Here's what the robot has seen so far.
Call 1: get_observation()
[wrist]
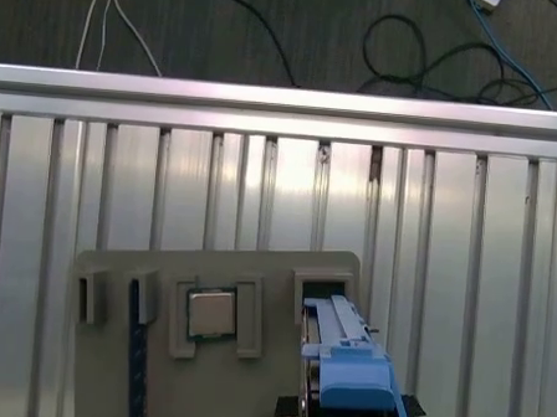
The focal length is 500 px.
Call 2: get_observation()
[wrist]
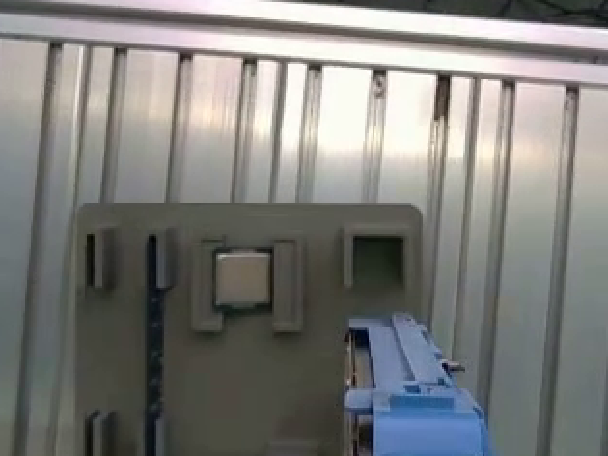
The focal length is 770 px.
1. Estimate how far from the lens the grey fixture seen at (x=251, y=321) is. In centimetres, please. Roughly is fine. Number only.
46
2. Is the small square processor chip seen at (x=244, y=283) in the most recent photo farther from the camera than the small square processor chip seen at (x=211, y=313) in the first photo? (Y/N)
Y.
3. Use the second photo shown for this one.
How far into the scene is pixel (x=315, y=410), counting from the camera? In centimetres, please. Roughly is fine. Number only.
46
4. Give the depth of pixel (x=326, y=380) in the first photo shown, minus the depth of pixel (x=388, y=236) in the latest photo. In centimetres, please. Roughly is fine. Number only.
-33
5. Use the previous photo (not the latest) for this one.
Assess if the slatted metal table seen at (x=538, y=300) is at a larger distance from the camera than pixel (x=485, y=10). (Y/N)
N.
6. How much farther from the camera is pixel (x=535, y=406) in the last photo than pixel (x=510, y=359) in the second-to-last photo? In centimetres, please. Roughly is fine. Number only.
11
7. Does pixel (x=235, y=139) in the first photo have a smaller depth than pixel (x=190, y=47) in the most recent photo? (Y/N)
Y.
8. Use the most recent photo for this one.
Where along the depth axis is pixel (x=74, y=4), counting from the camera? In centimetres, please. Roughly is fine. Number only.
48
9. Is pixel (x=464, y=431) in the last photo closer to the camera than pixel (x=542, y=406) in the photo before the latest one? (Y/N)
Y.
